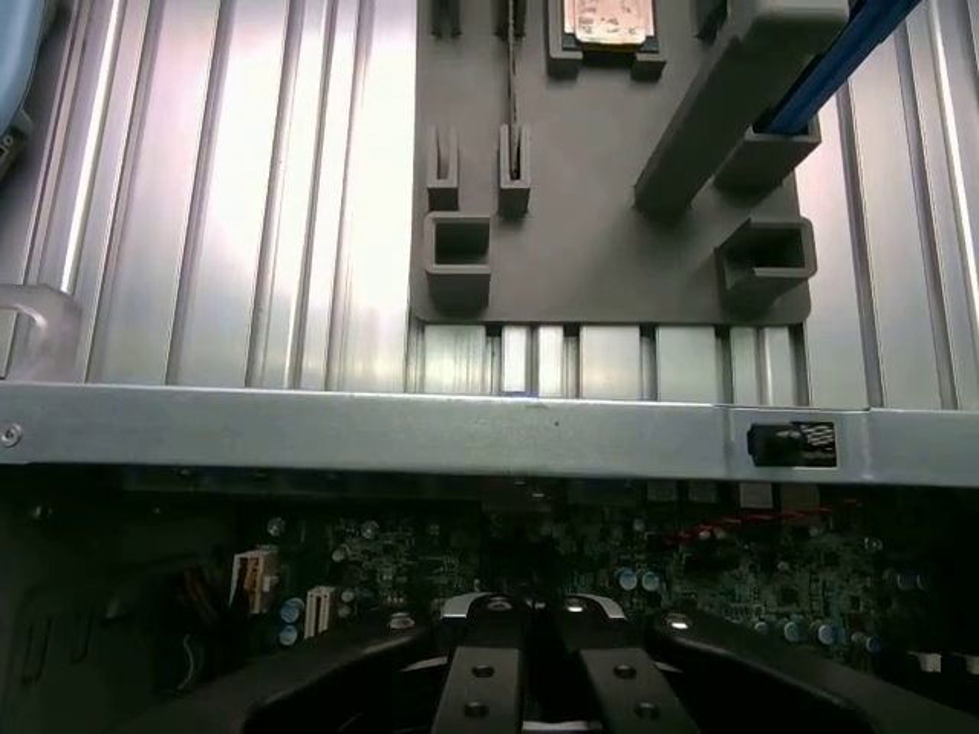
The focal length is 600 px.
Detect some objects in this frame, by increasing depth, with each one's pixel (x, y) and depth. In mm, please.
1. gray plastic handle: [49, 355]; 166 mm
2. gray plastic handle: [764, 46]; 206 mm
3. blue plastic strip: [871, 23]; 232 mm
4. green circuit board: [809, 571]; 273 mm

